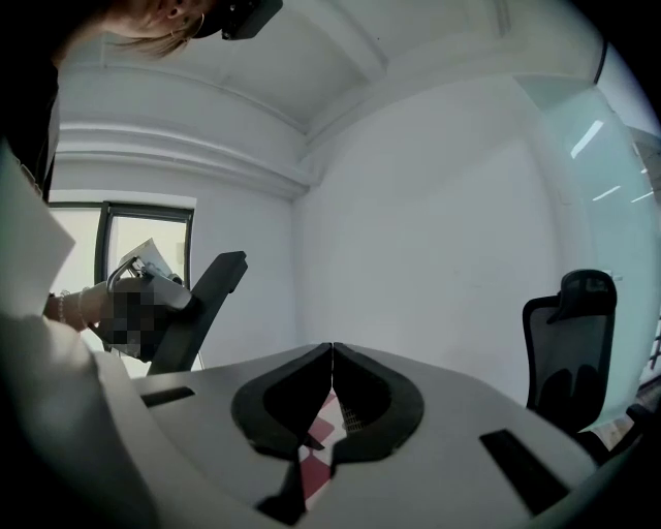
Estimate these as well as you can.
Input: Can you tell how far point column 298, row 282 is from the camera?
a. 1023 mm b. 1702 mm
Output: b.
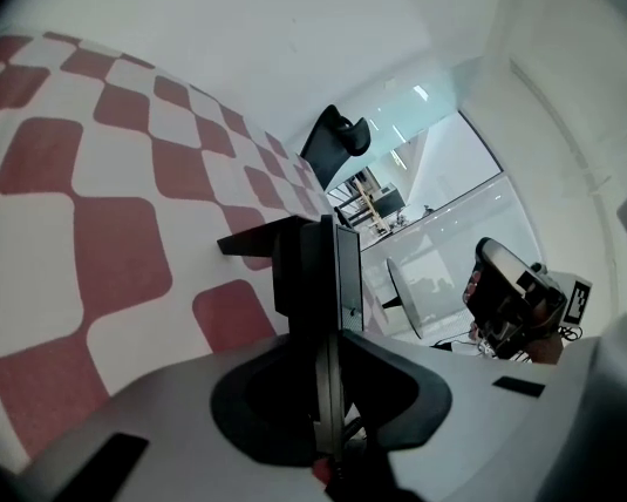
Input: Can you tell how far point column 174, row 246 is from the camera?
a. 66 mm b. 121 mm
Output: b.
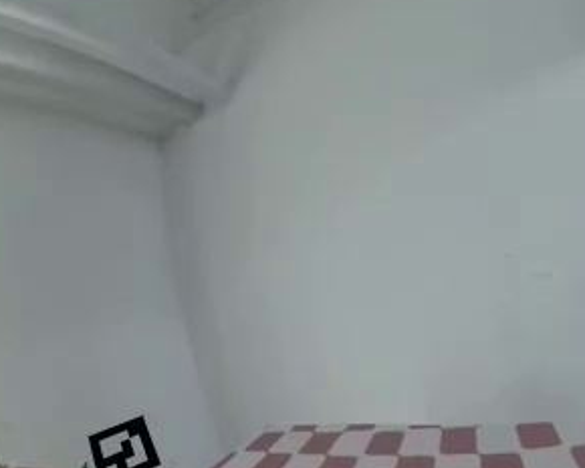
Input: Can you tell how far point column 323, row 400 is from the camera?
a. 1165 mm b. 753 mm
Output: a.
